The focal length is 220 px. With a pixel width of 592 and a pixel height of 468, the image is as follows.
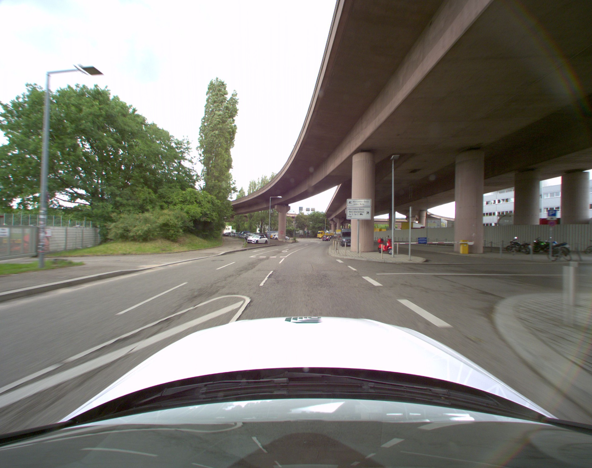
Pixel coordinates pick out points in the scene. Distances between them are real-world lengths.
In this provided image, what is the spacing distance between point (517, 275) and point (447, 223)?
122 ft

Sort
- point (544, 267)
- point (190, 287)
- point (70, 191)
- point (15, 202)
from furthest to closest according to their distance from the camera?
point (70, 191) > point (15, 202) > point (544, 267) > point (190, 287)

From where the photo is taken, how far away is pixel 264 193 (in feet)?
179

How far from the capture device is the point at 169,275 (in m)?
9.01

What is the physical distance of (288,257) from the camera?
638 inches

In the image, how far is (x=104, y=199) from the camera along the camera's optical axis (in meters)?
27.5

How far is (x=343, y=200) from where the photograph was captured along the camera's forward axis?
6921 cm

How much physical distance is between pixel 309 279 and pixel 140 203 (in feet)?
80.8

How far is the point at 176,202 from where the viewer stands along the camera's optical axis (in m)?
25.7

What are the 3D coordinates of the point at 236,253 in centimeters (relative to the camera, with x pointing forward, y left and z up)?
(2058, 590, -196)

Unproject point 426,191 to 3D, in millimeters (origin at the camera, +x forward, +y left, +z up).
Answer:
(45958, -26317, 8376)

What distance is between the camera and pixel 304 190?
39.6 m

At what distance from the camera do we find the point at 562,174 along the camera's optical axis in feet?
85.8

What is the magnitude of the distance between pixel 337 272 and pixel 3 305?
9.39 m

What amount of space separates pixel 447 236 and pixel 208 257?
33160mm

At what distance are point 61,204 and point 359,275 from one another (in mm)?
33942

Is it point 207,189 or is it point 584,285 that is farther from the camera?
point 207,189

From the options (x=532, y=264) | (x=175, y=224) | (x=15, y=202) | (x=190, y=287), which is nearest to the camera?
(x=190, y=287)

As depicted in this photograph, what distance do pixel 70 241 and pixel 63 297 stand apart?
16912 millimetres

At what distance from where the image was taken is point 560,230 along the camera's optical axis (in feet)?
71.0

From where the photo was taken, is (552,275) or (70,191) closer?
(552,275)

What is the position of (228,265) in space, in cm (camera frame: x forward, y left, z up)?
(1172, 377, -174)

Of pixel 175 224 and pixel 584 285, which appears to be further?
pixel 175 224
